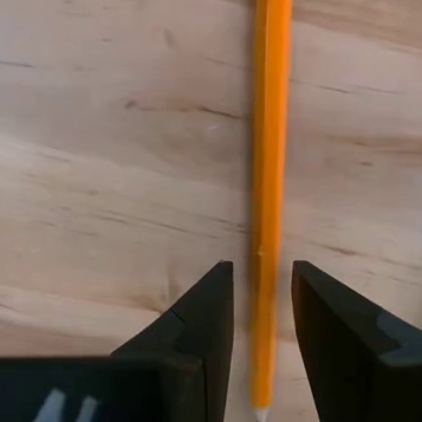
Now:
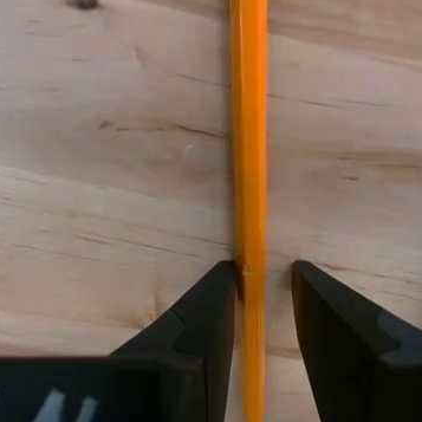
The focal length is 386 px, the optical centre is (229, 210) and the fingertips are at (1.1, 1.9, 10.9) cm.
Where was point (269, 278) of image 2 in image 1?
[281, 262]
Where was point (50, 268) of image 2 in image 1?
[68, 246]
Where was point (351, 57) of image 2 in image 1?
[369, 45]
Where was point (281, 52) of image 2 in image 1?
[303, 38]
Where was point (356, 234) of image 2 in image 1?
[368, 219]
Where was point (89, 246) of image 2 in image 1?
[107, 225]
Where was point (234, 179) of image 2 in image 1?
[253, 163]
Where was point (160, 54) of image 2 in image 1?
[188, 38]
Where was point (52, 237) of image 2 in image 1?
[72, 214]
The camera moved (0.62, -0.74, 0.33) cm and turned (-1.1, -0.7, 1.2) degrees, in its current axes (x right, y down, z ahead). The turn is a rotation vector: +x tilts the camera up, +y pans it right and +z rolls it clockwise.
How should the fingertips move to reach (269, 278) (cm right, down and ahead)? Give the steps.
Same point in image 1: (281, 262)
Lens distortion: small
Corrected for the turn = (281, 262) rotated by (1.1, 0.7, -1.2) degrees = (287, 253)
Parallax in y = 253 - 278 = -25 px
Pixels from centre = 253 - 210 = 43 px
Depth = (focal length * move down - pixels from centre * move ahead) / parallax = (386 * (-0.74) - 43 * 0.33) / (-25) = (-285.64 - 14.19) / (-25) = -299.83 / (-25) = 12.0 cm
Right of the camera = (x - centre x) * depth / focal length = (269 - 229) * 12.0 / 386 = 1.2 cm
Down from the camera = (y - centre y) * depth / focal length = (278 - 210) * 12.0 / 386 = 2.1 cm
From the fingertips = (right, down, depth) - fingertips = (1.2, 2.1, 12.0) - (1.1, 1.9, 10.9) = (0.1, 0.2, 1.1) cm
Would the fingertips close on that exact spot? maybe
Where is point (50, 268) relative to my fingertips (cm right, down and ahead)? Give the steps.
Same point in image 1: (68, 246)
Lens distortion: small
Corrected for the turn = (68, 246) rotated by (1.1, 0.7, -1.2) degrees = (74, 242)
Parallax in y = 242 - 268 = -26 px
Pixels from centre = 242 - 210 = 32 px
Depth = (focal length * move down - pixels from centre * move ahead) / parallax = (386 * (-0.74) - 32 * 0.33) / (-26) = (-285.64 - 10.56) / (-26) = -296.2 / (-26) = 11.4 cm
Right of the camera = (x - centre x) * depth / focal length = (50 - 229) * 11.4 / 386 = -5.3 cm
Down from the camera = (y - centre y) * depth / focal length = (268 - 210) * 11.4 / 386 = 1.7 cm
From the fingertips = (right, down, depth) - fingertips = (-5.3, 1.7, 11.4) - (1.1, 1.9, 10.9) = (-6.4, -0.2, 0.5) cm
Would the fingertips close on that exact spot? no
